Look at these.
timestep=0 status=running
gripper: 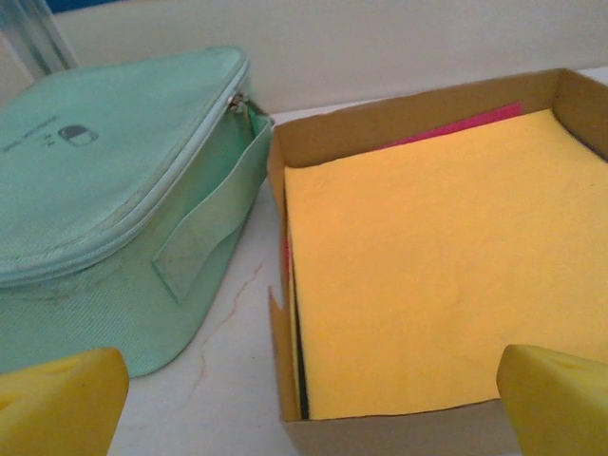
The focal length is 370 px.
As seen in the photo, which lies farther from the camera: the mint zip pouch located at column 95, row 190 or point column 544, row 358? the mint zip pouch located at column 95, row 190
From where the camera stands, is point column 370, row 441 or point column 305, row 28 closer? point column 370, row 441
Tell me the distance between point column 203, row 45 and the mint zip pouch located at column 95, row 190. about 29.1cm
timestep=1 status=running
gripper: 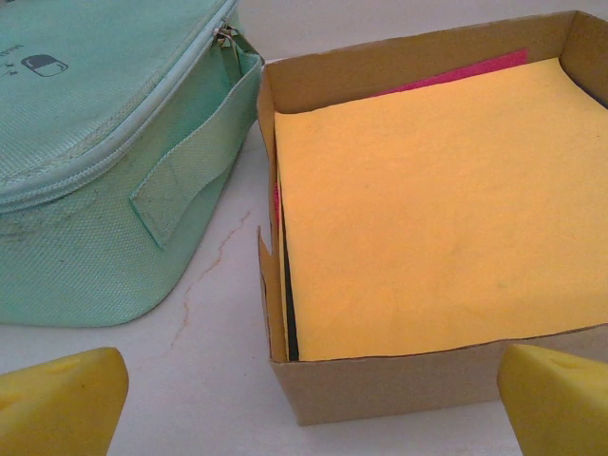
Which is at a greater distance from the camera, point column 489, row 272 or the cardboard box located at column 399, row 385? point column 489, row 272
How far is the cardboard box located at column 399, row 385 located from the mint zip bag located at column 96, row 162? about 13.6cm
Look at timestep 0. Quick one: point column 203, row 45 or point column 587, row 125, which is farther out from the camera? point column 203, row 45
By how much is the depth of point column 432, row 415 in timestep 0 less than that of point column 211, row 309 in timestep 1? 7.9cm
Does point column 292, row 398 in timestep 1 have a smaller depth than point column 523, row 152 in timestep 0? yep
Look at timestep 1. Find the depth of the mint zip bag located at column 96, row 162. about 14.3cm
